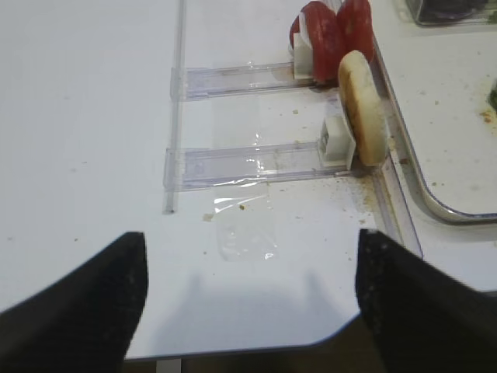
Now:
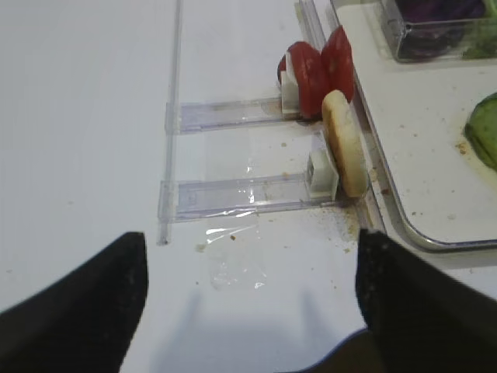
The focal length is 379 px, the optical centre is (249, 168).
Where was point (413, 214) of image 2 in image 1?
[433, 184]
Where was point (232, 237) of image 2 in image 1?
[241, 207]
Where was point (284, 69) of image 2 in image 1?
[297, 31]
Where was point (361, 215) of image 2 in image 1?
[378, 185]
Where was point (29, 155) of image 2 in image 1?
[29, 120]
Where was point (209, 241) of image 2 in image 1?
[217, 210]
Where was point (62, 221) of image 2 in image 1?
[64, 188]
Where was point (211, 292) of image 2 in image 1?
[219, 263]
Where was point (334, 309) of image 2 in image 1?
[348, 282]
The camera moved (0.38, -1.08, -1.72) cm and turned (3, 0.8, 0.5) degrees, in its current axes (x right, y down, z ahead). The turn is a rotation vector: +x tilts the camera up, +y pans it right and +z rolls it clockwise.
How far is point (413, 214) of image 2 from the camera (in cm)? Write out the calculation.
In image 1: (433, 184)
Lens distortion: small
With the camera's turn undone = (433, 184) rotated by (-3, -0.8, -0.5) degrees = (427, 202)
Shift in x = 427 - 413 = 14 px
Pixels from centre = 427 - 249 = 178 px
Depth = (focal length * move right - pixels from centre * move ahead) / shift = (379 * 0.38 - 178 * (-1.72)) / 14 = (144.02 - (-306.16)) / 14 = 450.18 / 14 = 32.2 cm
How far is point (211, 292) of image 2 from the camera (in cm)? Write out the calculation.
In image 1: (219, 263)
Lens distortion: small
With the camera's turn undone = (219, 263) rotated by (-3, -0.8, -0.5) degrees = (214, 285)
Shift in y = 285 - 292 = -7 px, too small to triangulate
Estimated depth ≈ 29.4 cm
